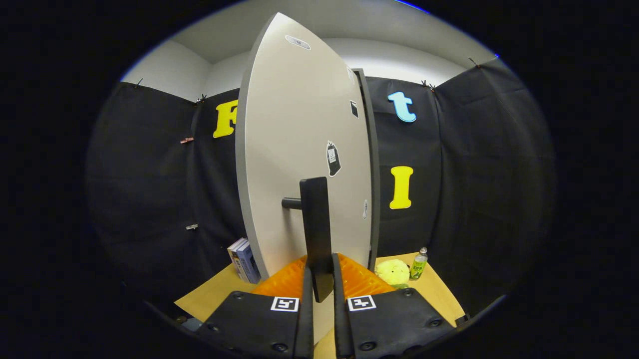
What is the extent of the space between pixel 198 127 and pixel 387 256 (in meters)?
1.80

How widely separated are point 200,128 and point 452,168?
70.97 inches

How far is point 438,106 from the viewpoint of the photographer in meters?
0.88

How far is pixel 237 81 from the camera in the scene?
2.846ft

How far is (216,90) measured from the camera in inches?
34.47

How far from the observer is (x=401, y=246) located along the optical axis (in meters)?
1.06

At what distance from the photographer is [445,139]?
895 mm

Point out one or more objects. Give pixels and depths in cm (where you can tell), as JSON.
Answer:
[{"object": "dark vertical bar handle", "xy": [315, 220]}, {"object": "small green-labelled bottle", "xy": [418, 264], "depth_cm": 54.9}, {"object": "yellow plush toy", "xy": [393, 272], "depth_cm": 60.0}, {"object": "tan tabletop", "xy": [210, 299]}]

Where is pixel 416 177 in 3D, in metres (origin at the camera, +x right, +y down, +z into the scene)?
(0.624, -0.064, 0.983)

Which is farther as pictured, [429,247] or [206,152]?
[429,247]

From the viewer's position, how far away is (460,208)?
787mm

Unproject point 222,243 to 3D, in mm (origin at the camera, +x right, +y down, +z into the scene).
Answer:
(-750, 484, 974)

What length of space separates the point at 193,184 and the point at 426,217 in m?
1.73

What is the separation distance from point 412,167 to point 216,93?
160.6 centimetres

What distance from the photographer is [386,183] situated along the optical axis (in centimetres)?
99.8

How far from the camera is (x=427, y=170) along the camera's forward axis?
3.187ft
